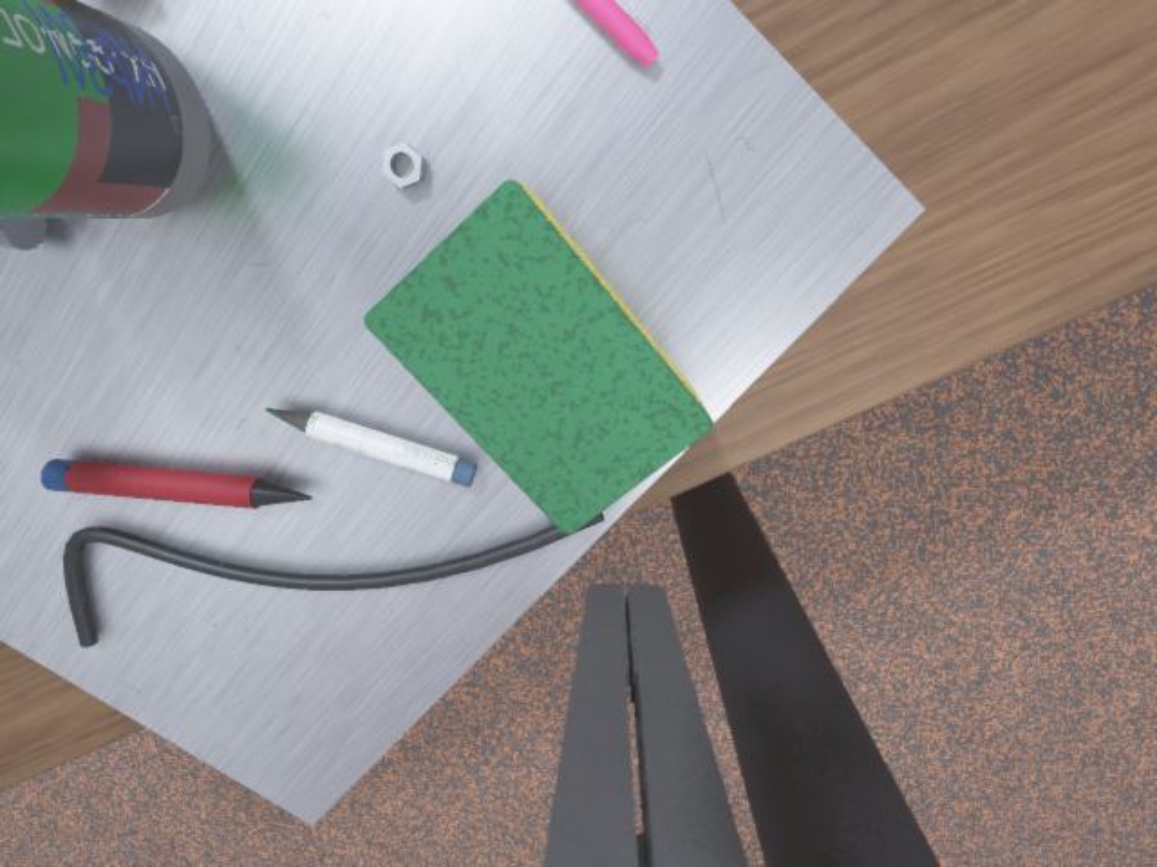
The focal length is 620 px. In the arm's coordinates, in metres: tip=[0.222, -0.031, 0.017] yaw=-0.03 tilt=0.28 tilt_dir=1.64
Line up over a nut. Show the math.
Nut: pixel (391, 165)
Where the gripper would land: (612, 437)
Offset right in the image ≈ -0.080 m
Offset up in the image ≈ 0.086 m
Image right, in the arm's axes = (cos(yaw), sin(yaw)) = (cos(-0.03), sin(-0.03)) = (1.000, -0.030)
Image up, in the arm's axes = (-sin(yaw), cos(yaw)) = (0.030, 1.000)
Move = offset right × image right + offset up × image up = -0.080 × (1.000, -0.030) + 0.086 × (0.030, 1.000) = (-0.077, 0.088) m
Target = tip + move = (0.222, -0.031) + (-0.077, 0.088) = (0.145, 0.057) m
Distance to move = √((-0.077)² + 0.088²) = 0.117 m
Lined up before moving (within 0.02 m)? 0.117 ≥ 0.02, so no
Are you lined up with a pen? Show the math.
Pen: pixel (380, 445)
Where the gripper would land: (612, 437)
Offset right in the image ≈ -0.091 m
Offset up in the image ≈ -0.016 m
Image right, in the arm's axes = (cos(yaw), sin(yaw)) = (cos(-0.03), sin(-0.03)) = (1.000, -0.030)
Image up, in the arm's axes = (-sin(yaw), cos(yaw)) = (0.030, 1.000)
Move = offset right × image right + offset up × image up = -0.091 × (1.000, -0.030) + (-0.016) × (0.030, 1.000) = (-0.091, -0.013) m
Target = tip + move = (0.222, -0.031) + (-0.091, -0.013) = (0.131, -0.044) m
Distance to move = √((-0.091)² + (-0.013)²) = 0.092 m
Lined up (within 0.02 m)? 0.092 ≥ 0.02, so no
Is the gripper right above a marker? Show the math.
Marker: pixel (165, 484)
Where the gripper would land: (612, 437)
Offset right in the image ≈ -0.178 m
Offset up in the image ≈ -0.035 m
Image right, in the arm's axes = (cos(yaw), sin(yaw)) = (cos(-0.03), sin(-0.03)) = (1.000, -0.030)
Image up, in the arm's axes = (-sin(yaw), cos(yaw)) = (0.030, 1.000)
Move = offset right × image right + offset up × image up = -0.178 × (1.000, -0.030) + (-0.035) × (0.030, 1.000) = (-0.179, -0.030) m
Target = tip + move = (0.222, -0.031) + (-0.179, -0.030) = (0.043, -0.061) m
Distance to move = √((-0.179)² + (-0.030)²) = 0.181 m
Lined up (within 0.02 m)? 0.181 ≥ 0.02, so no
